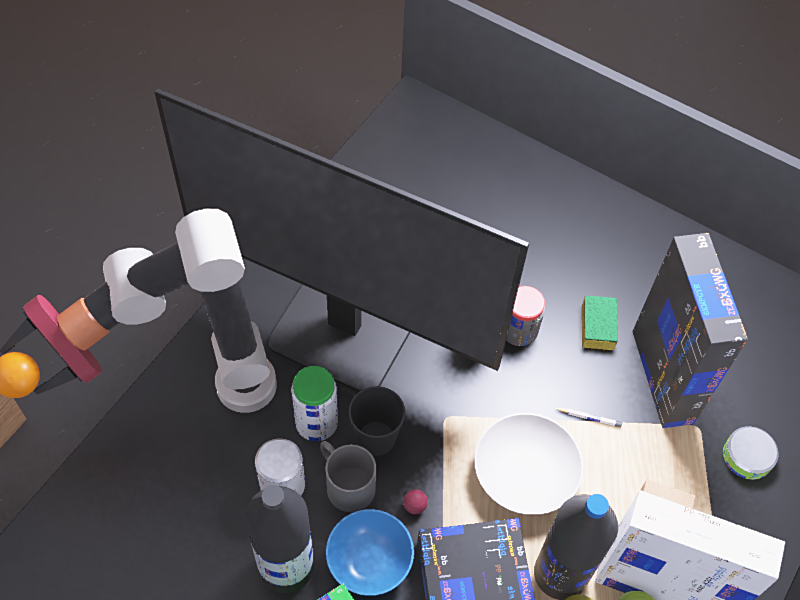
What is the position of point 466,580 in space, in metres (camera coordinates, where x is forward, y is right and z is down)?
(1.656, 0.102, 0.431)

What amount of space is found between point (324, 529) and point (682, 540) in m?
0.58

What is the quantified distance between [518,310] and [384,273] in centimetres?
29.2

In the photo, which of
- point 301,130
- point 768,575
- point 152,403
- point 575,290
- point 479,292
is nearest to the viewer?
point 768,575

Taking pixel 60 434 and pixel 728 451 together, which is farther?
pixel 60 434

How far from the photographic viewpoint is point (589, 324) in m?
1.92

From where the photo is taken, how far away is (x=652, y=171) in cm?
205.6

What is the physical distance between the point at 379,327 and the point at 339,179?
0.46m

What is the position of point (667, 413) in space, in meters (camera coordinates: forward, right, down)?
(1.825, 0.453, 0.192)

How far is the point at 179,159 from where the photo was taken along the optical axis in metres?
1.69

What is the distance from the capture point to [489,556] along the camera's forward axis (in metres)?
1.68

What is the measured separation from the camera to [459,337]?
1.73m

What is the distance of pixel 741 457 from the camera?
180.0cm

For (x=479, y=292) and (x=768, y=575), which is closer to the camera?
(x=768, y=575)

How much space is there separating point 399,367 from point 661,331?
455 millimetres

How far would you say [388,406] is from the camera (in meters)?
1.80

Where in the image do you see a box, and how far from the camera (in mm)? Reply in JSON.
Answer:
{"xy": [688, 330], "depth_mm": 1684}

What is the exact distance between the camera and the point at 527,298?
6.124 ft
